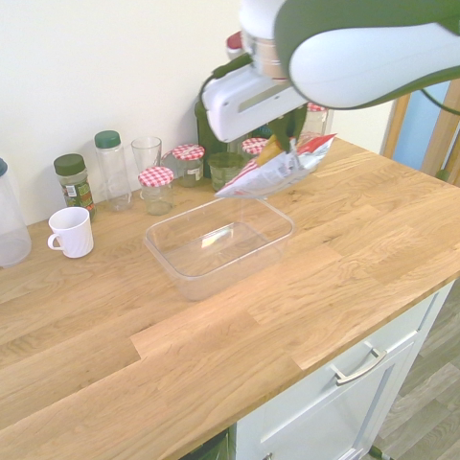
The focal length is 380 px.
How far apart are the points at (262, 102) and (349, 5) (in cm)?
21.7
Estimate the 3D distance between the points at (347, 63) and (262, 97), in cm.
20.1
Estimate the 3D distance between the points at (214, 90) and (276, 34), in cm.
14.4
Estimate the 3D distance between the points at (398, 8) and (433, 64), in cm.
4.3
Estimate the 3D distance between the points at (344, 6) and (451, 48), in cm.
6.6
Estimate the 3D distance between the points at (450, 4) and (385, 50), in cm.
3.6
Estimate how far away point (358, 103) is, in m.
0.272
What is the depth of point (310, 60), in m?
0.253
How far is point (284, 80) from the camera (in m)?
0.412
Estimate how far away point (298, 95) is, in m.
0.454
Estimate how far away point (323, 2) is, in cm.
23.3
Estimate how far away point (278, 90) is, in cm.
43.9
